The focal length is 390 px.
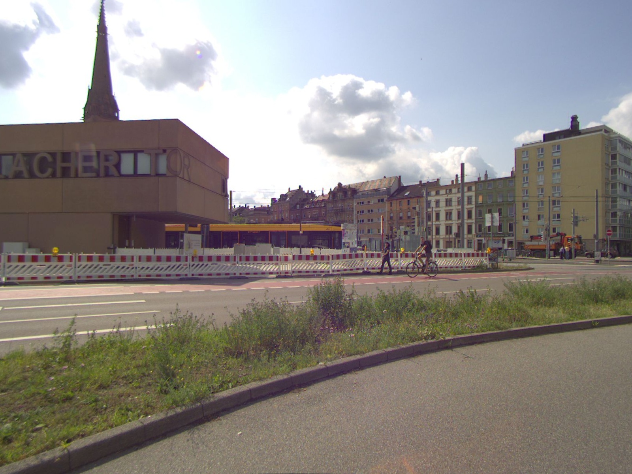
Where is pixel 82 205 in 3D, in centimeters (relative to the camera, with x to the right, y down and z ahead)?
(-1240, -161, 2002)

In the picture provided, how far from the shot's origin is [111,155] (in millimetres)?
19962

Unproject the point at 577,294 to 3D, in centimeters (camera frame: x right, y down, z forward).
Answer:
(677, 144, 1045)

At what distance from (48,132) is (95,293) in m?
14.8

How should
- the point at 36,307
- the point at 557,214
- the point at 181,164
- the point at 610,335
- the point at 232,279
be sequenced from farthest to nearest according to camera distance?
the point at 557,214
the point at 181,164
the point at 232,279
the point at 36,307
the point at 610,335

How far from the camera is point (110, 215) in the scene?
19945mm

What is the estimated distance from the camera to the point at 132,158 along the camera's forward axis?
20.2m

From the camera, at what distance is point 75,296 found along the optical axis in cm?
952

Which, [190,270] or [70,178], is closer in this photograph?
[190,270]

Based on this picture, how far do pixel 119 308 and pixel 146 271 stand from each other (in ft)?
26.5

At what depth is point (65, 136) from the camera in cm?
2022

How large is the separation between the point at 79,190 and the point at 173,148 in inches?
218

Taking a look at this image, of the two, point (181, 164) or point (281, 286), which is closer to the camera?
point (281, 286)

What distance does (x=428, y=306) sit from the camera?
277 inches

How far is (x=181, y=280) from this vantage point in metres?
13.9

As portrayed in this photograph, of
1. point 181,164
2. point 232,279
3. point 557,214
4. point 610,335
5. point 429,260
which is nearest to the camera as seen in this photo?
point 610,335

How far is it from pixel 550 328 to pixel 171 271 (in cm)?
1389

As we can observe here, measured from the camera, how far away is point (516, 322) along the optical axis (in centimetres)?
657

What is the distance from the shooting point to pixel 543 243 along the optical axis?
2055 inches

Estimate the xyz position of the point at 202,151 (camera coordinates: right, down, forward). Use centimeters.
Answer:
(-707, -513, 2390)

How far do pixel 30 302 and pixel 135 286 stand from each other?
3.33 m

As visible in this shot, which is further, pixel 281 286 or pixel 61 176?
pixel 61 176

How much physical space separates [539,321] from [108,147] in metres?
20.7
